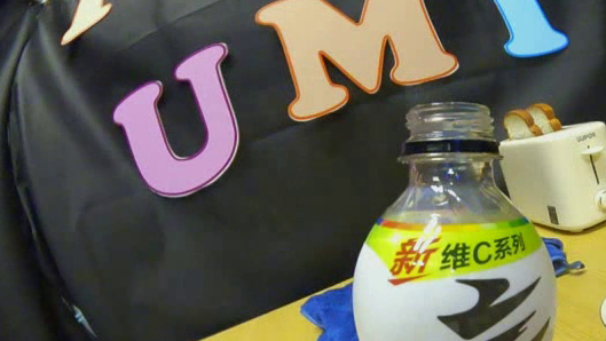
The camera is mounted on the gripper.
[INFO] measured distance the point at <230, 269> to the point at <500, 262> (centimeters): 72
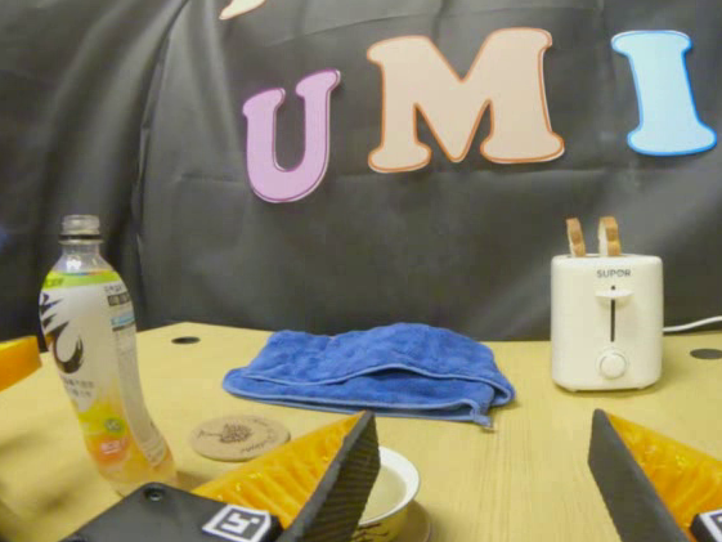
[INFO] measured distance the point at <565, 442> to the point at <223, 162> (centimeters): 94
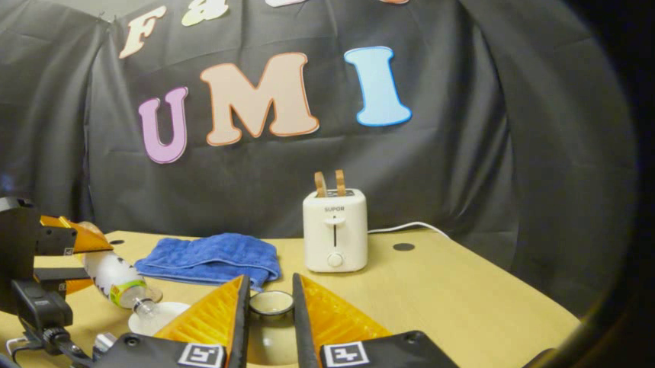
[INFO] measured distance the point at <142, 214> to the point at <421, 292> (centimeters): 98
